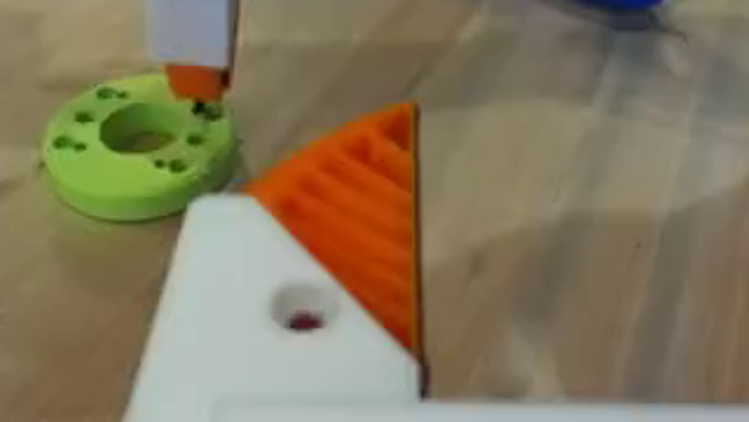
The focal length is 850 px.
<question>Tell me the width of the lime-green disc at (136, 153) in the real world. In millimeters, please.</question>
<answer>~85 millimeters.</answer>
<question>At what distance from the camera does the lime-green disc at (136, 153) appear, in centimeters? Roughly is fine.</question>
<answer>~42 centimeters.</answer>
